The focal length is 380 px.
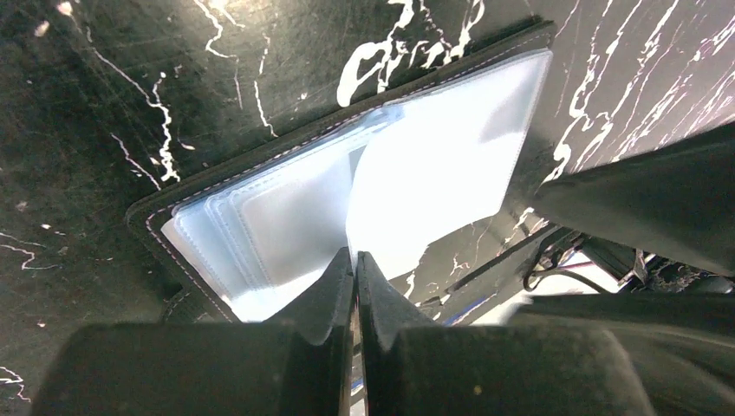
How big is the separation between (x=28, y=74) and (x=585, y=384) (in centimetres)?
9.6

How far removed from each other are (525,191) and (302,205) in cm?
18.3

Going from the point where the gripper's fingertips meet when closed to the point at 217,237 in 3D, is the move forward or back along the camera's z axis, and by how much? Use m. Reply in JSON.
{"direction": "back", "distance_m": 0.037}

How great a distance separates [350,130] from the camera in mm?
114

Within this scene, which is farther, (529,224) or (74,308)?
(529,224)

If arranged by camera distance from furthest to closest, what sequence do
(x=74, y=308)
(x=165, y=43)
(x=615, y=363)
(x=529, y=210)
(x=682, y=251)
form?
(x=529, y=210), (x=682, y=251), (x=74, y=308), (x=165, y=43), (x=615, y=363)

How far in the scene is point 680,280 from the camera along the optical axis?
340 mm

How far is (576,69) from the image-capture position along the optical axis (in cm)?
17.8

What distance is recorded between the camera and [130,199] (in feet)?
0.313

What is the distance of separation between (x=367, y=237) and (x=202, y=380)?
12.6 centimetres

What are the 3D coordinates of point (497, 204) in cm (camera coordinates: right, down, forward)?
(7.7, -0.4, 21.1)

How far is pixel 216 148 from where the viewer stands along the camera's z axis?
99mm

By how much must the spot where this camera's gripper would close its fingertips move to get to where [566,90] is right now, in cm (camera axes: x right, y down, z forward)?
(10.5, -7.8, 3.7)

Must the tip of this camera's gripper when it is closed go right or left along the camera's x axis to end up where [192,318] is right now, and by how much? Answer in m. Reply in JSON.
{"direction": "left", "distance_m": 0.059}

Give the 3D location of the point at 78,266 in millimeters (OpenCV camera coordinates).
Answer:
(-76, 15, 99)

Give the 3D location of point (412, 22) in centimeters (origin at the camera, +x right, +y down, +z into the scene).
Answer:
(1.5, -5.4, 10.7)

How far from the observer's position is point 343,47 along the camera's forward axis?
3.93 inches

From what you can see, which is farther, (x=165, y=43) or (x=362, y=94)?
(x=362, y=94)

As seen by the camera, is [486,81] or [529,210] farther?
[529,210]

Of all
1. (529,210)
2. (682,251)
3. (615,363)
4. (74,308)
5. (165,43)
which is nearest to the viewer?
(615,363)

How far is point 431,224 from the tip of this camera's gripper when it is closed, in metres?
0.051

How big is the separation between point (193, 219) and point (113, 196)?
2.0 cm

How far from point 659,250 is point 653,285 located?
0.935 ft

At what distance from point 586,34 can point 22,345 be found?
23.4 cm

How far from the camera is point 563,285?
0.440 m

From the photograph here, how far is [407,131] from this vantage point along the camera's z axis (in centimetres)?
12.8

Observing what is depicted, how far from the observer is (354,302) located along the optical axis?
0.097 meters
